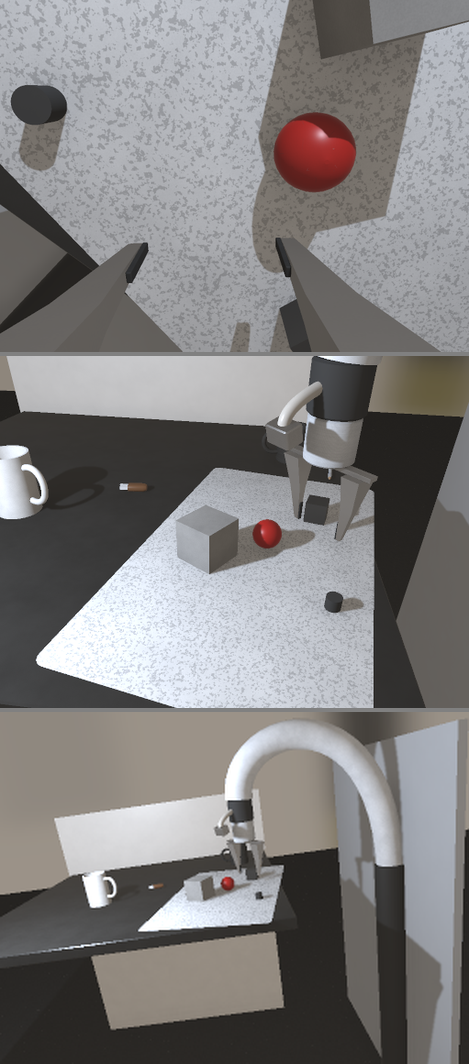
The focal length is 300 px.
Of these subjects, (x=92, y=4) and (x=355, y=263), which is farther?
(x=355, y=263)

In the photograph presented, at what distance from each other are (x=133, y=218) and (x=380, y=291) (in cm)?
18.1

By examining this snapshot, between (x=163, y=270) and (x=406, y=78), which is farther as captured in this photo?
(x=163, y=270)

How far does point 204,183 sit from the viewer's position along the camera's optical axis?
0.606 ft

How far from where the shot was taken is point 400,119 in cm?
17.9

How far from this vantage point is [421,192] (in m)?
0.193

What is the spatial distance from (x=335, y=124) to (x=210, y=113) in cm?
7.1

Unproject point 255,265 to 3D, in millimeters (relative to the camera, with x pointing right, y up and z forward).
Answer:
(14, -62, 203)

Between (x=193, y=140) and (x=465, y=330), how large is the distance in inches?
9.87

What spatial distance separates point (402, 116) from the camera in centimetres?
17.8

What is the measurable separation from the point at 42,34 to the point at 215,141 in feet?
0.354

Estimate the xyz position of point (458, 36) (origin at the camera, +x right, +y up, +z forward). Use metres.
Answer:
(0.126, 0.078, 0.167)

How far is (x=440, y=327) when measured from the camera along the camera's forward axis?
225 mm

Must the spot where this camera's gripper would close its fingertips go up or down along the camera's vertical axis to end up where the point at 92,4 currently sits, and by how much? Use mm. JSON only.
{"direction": "up", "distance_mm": 124}

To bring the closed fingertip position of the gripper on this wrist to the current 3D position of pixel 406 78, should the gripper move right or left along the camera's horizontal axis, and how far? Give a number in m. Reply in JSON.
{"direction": "right", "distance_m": 0.111}

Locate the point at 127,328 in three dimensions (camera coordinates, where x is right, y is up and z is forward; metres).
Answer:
(-0.231, -0.328, 0.638)

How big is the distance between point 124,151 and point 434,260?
0.728 feet

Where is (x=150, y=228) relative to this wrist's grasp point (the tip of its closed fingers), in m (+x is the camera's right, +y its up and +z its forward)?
(-0.044, 0.000, 0.043)

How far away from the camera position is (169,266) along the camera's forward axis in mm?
200

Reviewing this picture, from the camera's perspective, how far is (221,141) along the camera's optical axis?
17.8 cm

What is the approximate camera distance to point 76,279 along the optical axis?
0.545 metres

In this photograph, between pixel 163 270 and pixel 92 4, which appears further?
pixel 163 270

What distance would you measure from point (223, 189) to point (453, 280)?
180 mm

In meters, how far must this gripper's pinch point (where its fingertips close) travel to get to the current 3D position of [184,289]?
0.077

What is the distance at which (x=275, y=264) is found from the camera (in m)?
0.203
